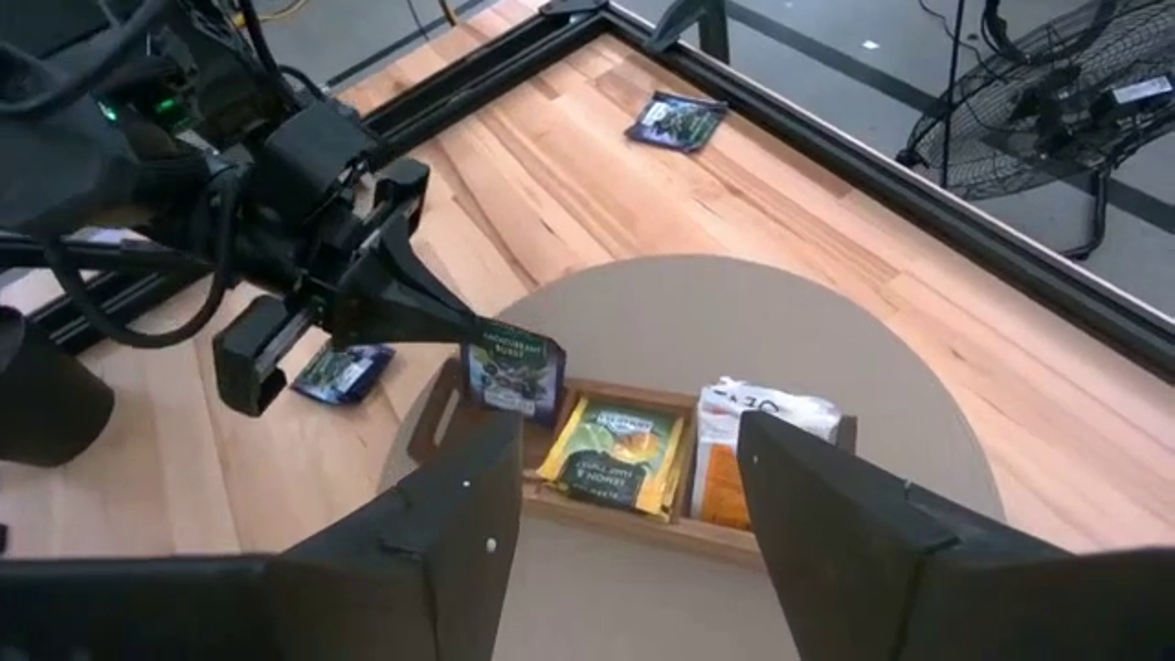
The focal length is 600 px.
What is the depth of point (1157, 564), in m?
0.039
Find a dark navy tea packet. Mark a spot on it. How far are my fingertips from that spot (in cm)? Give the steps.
Where the fingertips would meet: pixel (640, 435), depth: about 10.9 cm
Dark navy tea packet: pixel (511, 373), depth: about 34.7 cm
Forward = object depth - fingertip depth = 34.7 - 10.9 = 23.8 cm
Right of the fingertips: about -5.2 cm
Down from the fingertips: about 0.4 cm
Straight-line distance = sqrt(forward^2 + right^2 + down^2) = sqrt(23.8^2 + (-5.2)^2 + 0.4^2) = 24.4 cm
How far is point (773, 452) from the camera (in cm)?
9.1
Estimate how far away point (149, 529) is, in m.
0.440
